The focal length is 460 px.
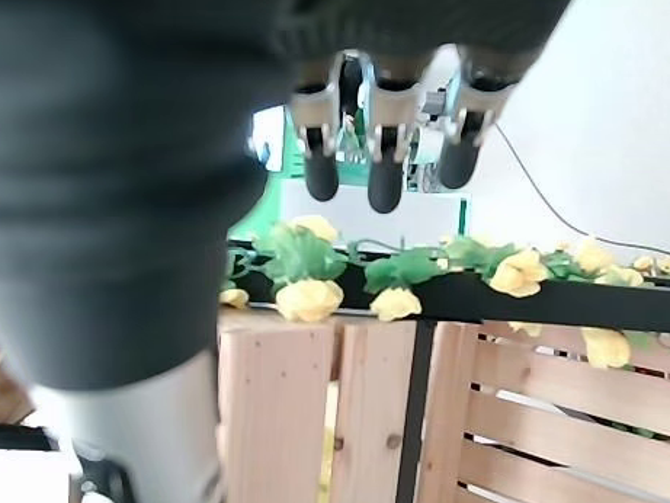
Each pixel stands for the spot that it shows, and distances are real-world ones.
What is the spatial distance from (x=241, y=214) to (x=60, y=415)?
4.6 cm

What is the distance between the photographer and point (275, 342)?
218 mm

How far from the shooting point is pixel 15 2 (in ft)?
0.151

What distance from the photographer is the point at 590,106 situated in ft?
3.969

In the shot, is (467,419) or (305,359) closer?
(305,359)

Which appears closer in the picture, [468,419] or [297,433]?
[297,433]

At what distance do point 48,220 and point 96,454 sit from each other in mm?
45

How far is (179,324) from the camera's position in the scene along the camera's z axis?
73 millimetres

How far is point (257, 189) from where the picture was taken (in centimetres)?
7.3

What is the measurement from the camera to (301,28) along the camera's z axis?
0.070 meters

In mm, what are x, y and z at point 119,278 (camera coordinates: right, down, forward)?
(-30, 4, 64)

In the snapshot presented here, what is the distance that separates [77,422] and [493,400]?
2.086 ft

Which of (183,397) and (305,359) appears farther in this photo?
(305,359)

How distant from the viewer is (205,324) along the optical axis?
7.8 cm

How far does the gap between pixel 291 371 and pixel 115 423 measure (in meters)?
0.154

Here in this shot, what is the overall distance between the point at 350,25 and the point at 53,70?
0.143ft

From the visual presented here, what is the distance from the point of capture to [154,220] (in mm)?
62

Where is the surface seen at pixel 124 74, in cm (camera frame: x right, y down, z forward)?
(-2.3, -1.9, 5.2)

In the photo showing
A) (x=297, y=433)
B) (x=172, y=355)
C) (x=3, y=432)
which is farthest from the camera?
(x=3, y=432)

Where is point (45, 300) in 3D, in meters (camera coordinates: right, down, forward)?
(-0.041, 0.007, 0.064)

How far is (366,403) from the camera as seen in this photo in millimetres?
265

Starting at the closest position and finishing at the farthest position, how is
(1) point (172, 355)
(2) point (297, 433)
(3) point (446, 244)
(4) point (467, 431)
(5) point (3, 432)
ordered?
(1) point (172, 355)
(2) point (297, 433)
(3) point (446, 244)
(4) point (467, 431)
(5) point (3, 432)

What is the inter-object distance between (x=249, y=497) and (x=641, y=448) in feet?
1.669
